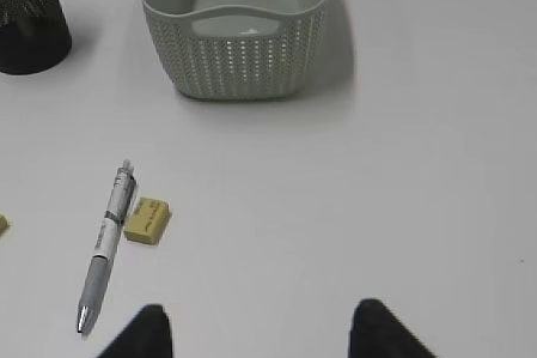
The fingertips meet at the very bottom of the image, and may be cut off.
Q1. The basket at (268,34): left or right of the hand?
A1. right

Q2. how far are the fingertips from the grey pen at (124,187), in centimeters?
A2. about 33.0 centimeters

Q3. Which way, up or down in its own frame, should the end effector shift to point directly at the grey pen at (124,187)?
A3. down

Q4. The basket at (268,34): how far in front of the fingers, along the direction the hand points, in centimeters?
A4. about 35.4 centimeters

